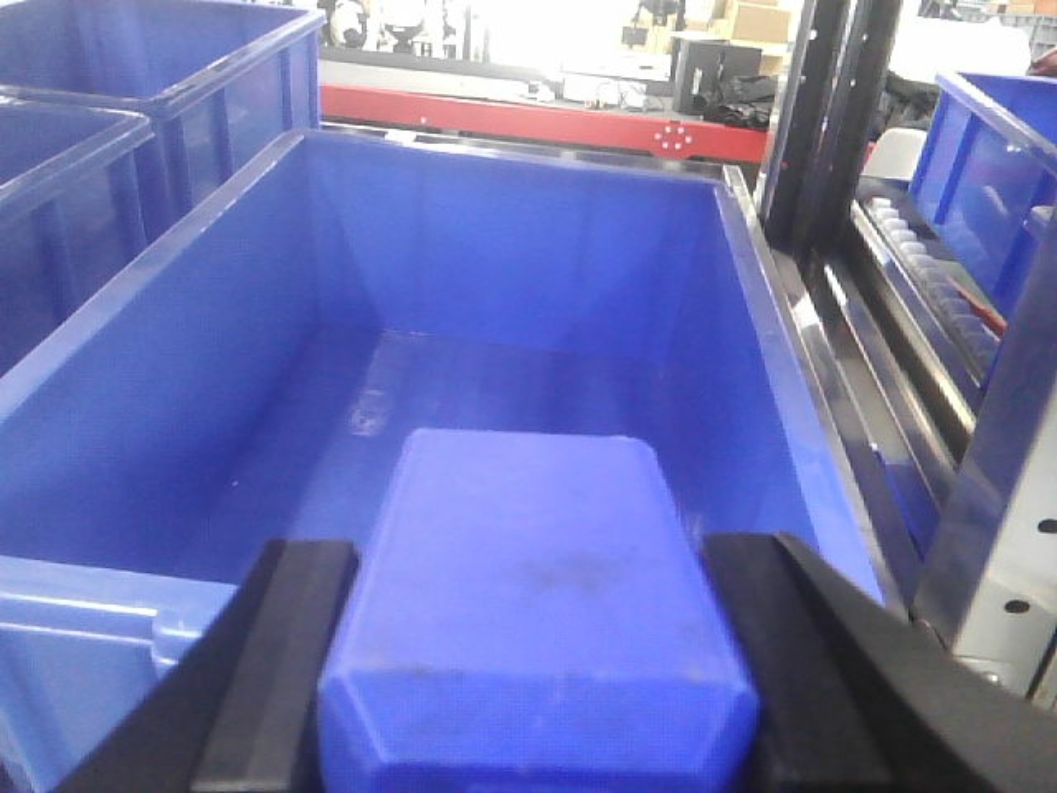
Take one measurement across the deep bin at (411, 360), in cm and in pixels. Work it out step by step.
Physical span ≈ 36.1 cm
Opposite edges: (34, 352), (802, 369)
Span in the image = sqrt((802 - 34)^2 + (369 - 352)^2) = 768 px
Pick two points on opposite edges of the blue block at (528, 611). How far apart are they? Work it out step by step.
Physical span ≈ 3.7 cm
Opposite edges: (346, 611), (719, 611)
Span in the image = 719 - 346 = 373 px
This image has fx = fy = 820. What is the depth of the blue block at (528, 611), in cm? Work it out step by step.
Depth = focal length * physical span / span in the image = 820 * 3.7 / 373 = 8.1 cm
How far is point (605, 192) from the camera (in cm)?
64.8
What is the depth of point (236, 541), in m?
0.506
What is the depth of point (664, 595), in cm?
8.5
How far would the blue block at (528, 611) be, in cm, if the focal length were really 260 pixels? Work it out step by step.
Depth = focal length * physical span / span in the image = 260 * 3.7 / 373 = 2.6 cm
